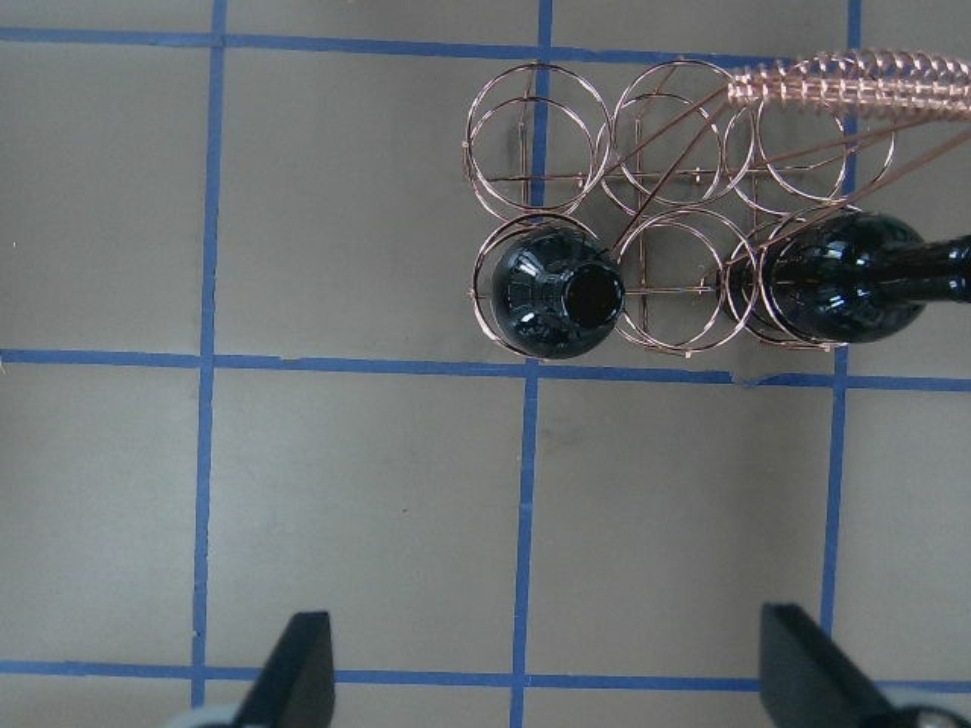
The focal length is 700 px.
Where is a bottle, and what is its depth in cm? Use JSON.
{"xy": [557, 287], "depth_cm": 28.8}
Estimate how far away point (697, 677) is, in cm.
54.2
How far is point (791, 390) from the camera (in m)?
0.537
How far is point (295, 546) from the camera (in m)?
0.532
